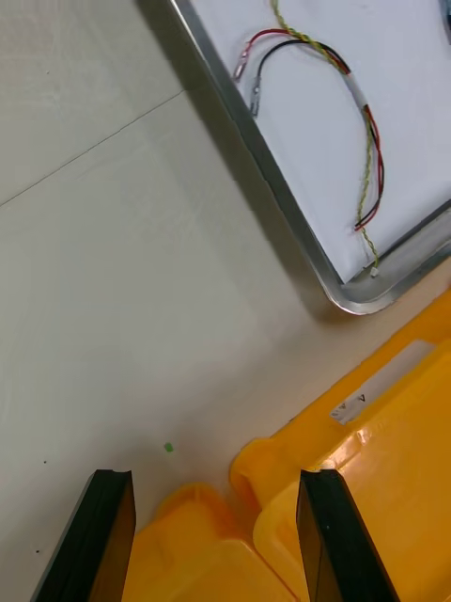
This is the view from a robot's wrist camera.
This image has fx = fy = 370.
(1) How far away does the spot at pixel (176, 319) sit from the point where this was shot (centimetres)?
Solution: 25.2
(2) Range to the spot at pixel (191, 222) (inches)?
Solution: 9.7
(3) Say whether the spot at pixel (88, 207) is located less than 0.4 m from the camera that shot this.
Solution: Yep.
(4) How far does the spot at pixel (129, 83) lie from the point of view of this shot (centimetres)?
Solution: 22.0
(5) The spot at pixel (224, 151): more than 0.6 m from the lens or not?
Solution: Nope.
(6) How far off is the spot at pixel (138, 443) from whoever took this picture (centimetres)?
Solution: 25.9
